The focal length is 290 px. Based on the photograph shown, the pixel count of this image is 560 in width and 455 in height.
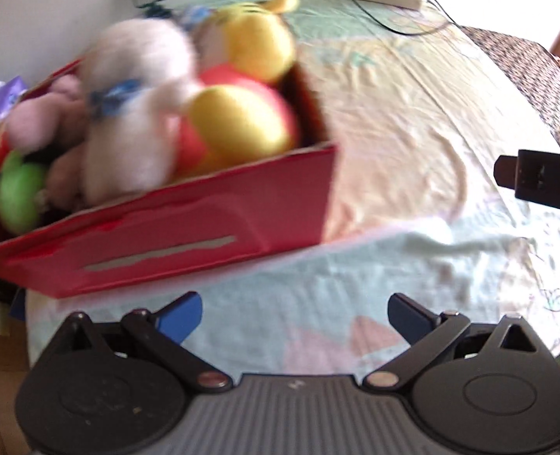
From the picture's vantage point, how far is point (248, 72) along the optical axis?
6.17 inches

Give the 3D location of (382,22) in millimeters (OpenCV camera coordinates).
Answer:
(174, -364, 395)

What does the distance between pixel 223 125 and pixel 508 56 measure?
97.8cm

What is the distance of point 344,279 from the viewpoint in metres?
0.234

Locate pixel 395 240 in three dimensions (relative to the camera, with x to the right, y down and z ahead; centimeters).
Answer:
(10.3, 1.2, 24.4)

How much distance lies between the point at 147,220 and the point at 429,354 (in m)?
0.138

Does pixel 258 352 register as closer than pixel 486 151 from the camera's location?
Yes

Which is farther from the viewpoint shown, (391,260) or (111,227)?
(391,260)

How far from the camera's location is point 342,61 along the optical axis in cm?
34.9

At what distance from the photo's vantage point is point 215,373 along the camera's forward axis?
0.064 metres

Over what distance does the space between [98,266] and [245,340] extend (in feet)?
0.425

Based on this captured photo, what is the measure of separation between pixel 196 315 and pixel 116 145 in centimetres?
9.1

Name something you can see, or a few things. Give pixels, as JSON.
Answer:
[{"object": "black bar", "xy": [558, 186]}]

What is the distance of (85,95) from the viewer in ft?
0.434

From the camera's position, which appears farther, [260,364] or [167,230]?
[260,364]

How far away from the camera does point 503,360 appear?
5.4cm

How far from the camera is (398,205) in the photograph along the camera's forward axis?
10.13 inches

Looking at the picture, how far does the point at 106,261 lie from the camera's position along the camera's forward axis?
18.1 cm
